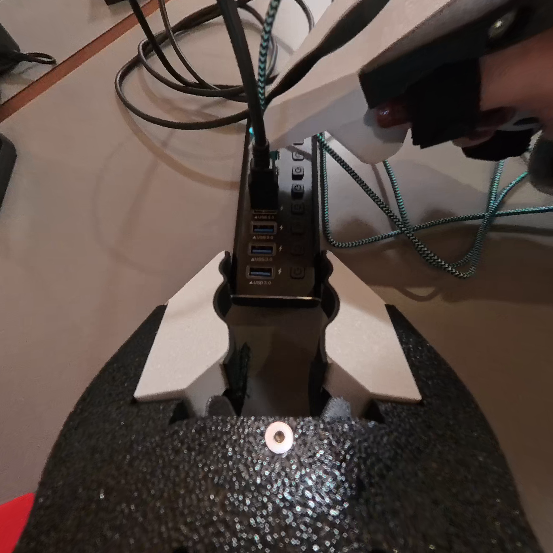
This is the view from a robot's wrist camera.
Q: how far apart the black hub at (287,239) and the desk at (90,209)
A. 0.082 metres
B. 0.155 metres
C. 0.295 metres
A: B. 0.155 metres
Q: The desk at (90,209) is how far from the camera?
A. 0.089 metres
B. 0.125 metres
C. 0.175 metres
A: C. 0.175 metres
Q: Length of the straight line joining the point at (416,10) and the point at (391,31), in m?
A: 0.007 metres
